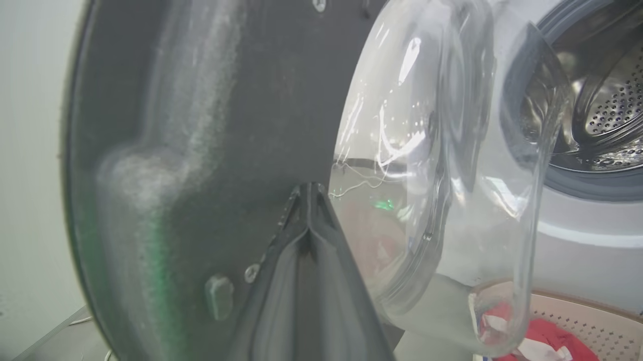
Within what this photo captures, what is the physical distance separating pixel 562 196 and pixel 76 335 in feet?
3.827

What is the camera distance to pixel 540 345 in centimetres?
37.4

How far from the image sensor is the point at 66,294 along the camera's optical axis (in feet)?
1.915

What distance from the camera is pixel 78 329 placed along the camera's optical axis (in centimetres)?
62.8

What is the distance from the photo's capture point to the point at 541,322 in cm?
42.0

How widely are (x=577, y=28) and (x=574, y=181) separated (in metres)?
0.247

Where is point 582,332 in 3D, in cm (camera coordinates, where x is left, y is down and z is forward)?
(-48.2, 29.1, 41.2)

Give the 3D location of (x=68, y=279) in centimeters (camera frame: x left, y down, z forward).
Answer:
(62.5, 26.4, 58.1)

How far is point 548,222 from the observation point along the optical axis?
440mm

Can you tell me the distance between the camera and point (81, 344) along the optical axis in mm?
611

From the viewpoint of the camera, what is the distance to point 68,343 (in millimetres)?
598

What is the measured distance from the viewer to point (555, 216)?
16.97 inches

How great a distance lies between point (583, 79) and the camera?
1.141ft

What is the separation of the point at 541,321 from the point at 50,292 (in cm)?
105.3

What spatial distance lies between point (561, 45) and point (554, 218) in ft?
0.974

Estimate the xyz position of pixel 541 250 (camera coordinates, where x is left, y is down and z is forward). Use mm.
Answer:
(-426, 148, 454)
